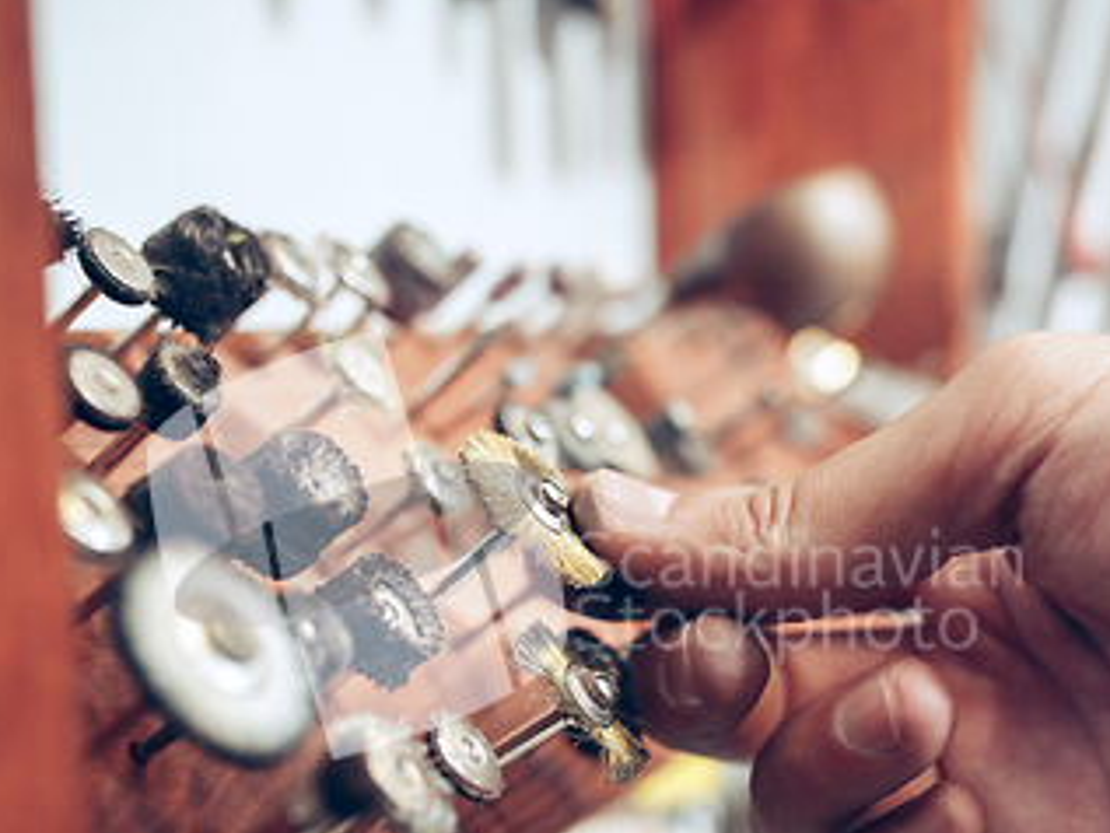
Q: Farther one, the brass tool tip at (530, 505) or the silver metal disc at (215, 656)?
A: That would be the brass tool tip.
